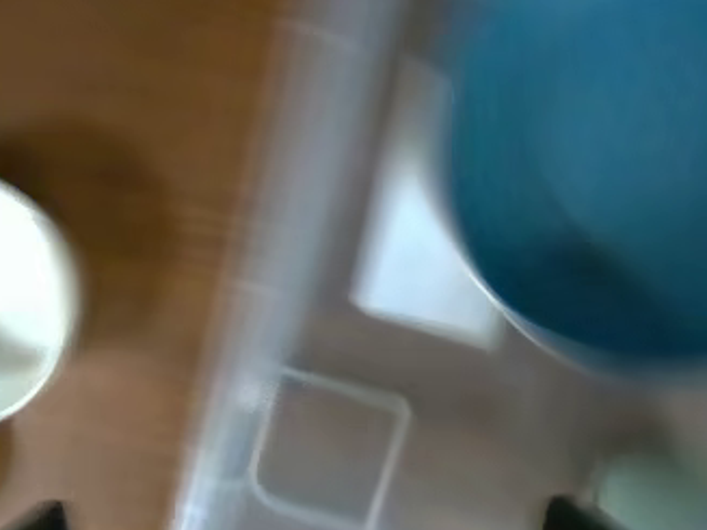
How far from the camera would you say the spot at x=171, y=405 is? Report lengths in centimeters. roughly 36.8 cm
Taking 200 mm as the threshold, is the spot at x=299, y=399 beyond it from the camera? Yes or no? yes
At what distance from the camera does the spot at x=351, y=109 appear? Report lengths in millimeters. roughly 349 mm
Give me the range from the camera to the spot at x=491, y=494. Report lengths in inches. roughly 14.7 in
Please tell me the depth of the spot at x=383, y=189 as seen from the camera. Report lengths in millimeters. roughly 353 mm
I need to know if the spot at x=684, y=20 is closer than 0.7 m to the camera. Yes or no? yes
